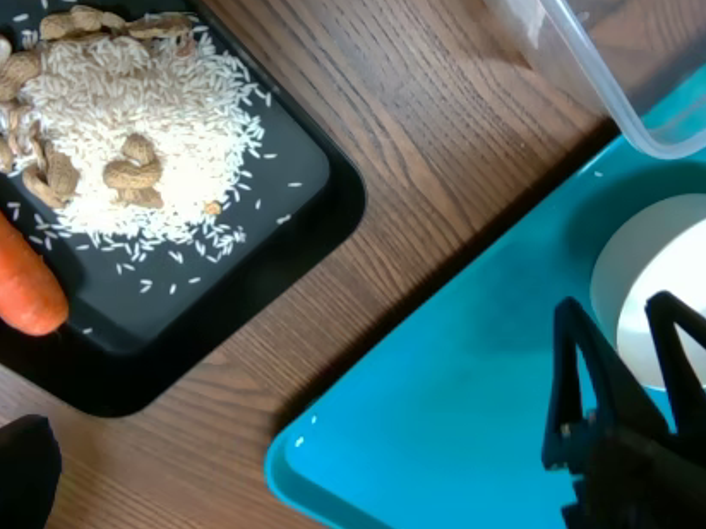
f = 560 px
Operator: Give the distance from the end effector fingertips to the carrot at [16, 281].
Robot: From the end effector fingertips to the carrot it is 21.9 cm.
Operator: How far to the side of the end effector does the black tray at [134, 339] lie?
Robot: The left/right gap between the gripper fingers and the black tray measures 10.8 cm to the left.
